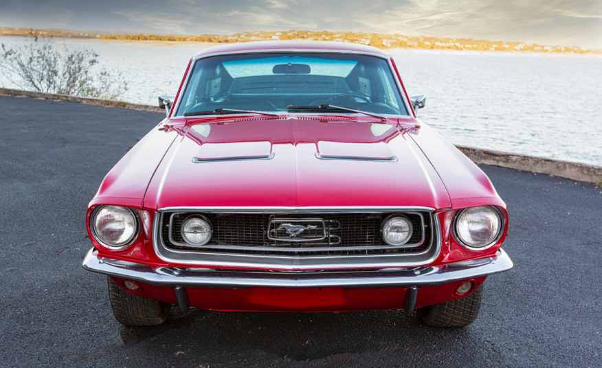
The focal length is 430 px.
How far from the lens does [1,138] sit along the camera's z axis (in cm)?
734

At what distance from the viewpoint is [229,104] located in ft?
10.2

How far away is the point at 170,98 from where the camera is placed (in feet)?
12.1

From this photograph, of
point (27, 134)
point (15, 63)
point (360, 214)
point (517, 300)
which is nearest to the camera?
point (360, 214)

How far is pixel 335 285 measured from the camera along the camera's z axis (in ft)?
6.13

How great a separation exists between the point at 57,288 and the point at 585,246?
421 cm

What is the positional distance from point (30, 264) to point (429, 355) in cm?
284

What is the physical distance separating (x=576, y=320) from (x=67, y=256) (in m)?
3.56

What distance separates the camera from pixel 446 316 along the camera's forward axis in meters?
2.39

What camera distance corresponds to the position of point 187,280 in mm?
1896

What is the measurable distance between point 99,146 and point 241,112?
5.10 m

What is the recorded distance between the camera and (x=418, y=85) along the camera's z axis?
1328 inches

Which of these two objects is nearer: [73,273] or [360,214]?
[360,214]

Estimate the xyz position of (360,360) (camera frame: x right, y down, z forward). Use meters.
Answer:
(0.31, 0.91, 2.22)

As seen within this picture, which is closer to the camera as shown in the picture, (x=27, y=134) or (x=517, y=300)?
(x=517, y=300)

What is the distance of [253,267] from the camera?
1908 millimetres

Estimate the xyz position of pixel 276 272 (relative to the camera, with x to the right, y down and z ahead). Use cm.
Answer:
(-11, 39, 192)

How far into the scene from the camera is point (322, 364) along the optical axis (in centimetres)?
218

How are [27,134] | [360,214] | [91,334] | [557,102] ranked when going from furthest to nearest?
1. [557,102]
2. [27,134]
3. [91,334]
4. [360,214]

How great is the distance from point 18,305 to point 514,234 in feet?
13.0

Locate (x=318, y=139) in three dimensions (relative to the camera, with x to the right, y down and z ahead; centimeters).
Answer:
(10, -25, 245)

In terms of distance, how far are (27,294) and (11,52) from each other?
1473 centimetres

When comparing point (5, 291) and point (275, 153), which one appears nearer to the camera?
point (275, 153)
